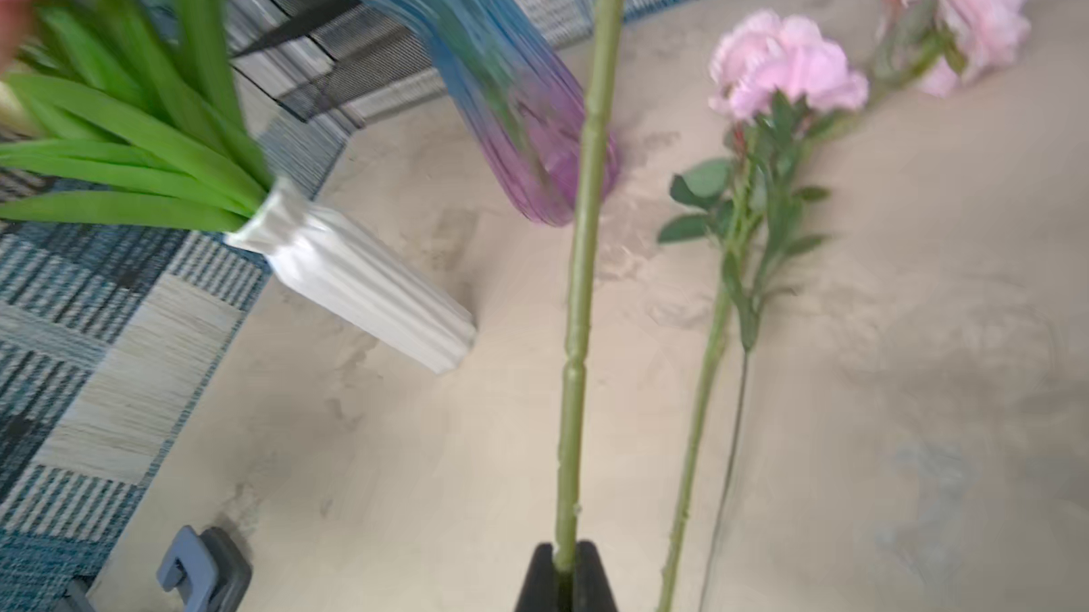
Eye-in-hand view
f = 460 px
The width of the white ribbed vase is 0.06 meters.
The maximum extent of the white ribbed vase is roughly 0.18 meters.
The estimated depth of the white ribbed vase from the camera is 0.30 meters.
